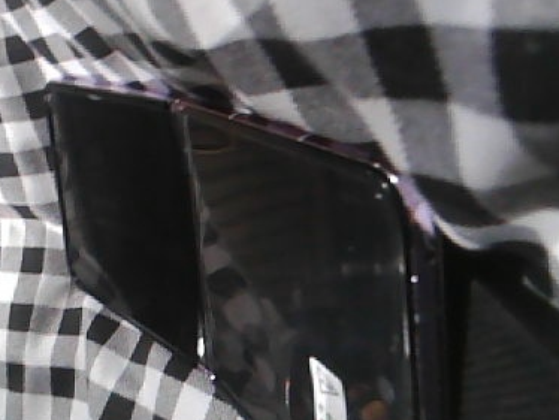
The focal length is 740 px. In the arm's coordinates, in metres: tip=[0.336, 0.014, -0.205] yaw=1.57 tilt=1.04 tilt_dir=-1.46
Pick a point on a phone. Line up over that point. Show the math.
Phone: at (310, 317)
Spot straight below the gripper: (318, 272)
Offset right in the picture ≈ 0.000 m
Offset up in the picture ≈ -0.010 m
Picture right, in the arm's axes = (cos(yaw), sin(yaw)) = (cos(1.57), sin(1.57)) = (0.001, 1.000)
Picture up, in the arm's axes = (-sin(yaw), cos(yaw)) = (-1.000, 0.001)
Move = offset right · picture right + offset up · picture up = 0.000 · (0.001, 1.000) + (-0.010) · (-1.000, 0.001) = (0.010, 0.000) m
Target = tip + move = (0.336, 0.014) + (0.010, 0.000) = (0.346, 0.014) m
Distance to move = √(0.010² + 0.000²) = 0.010 m
Lined up before the move (within 0.02 m)? 0.010 < 0.02, so yes
